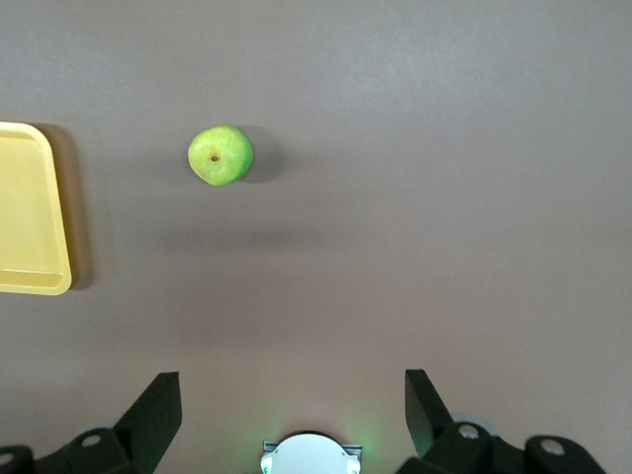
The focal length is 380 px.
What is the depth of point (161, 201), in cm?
57.8
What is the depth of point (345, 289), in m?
0.611
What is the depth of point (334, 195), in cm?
56.2
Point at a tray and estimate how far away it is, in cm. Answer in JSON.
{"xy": [34, 251], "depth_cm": 60.9}
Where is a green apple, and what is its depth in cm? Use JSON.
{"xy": [220, 152], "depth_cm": 48.3}
